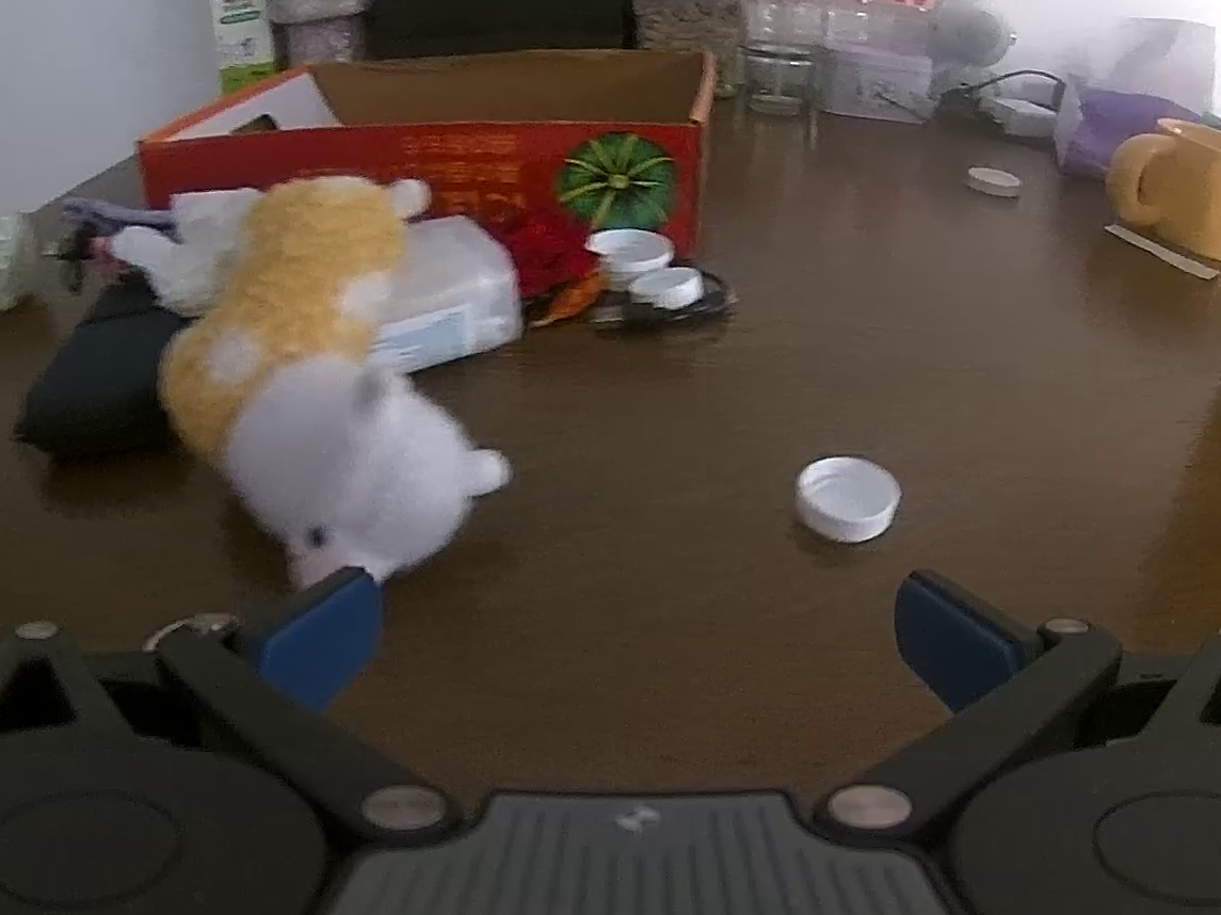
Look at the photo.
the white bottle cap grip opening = 3.3 centimetres
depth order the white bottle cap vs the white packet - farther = The white packet
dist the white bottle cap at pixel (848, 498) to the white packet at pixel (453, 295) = 16.3 centimetres
